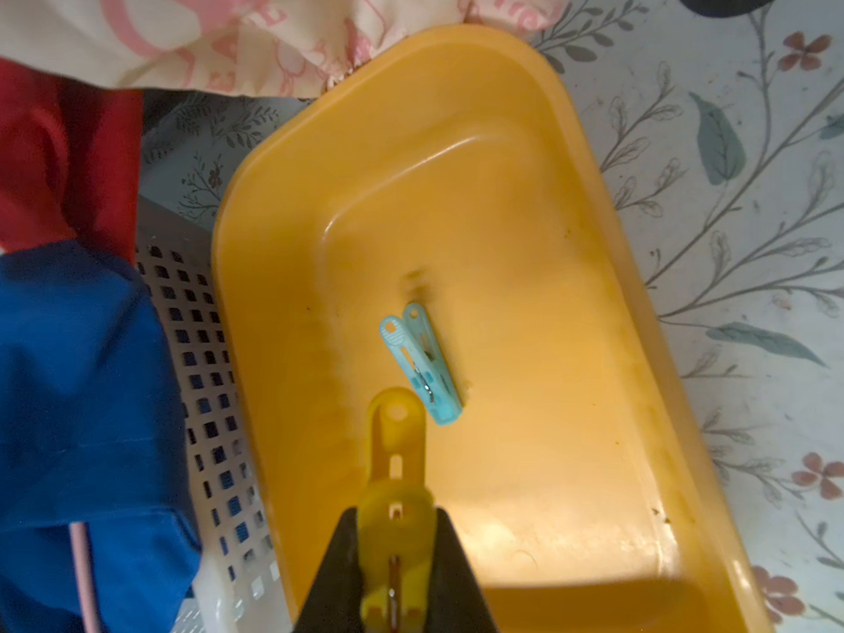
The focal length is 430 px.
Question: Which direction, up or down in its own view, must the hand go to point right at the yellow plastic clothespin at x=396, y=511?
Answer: Up

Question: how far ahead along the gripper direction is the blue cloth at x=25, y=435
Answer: 3.0 centimetres

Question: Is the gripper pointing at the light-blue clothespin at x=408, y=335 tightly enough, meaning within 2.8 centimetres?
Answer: Yes

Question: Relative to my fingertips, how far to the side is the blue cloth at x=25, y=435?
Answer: Left by 11.1 centimetres

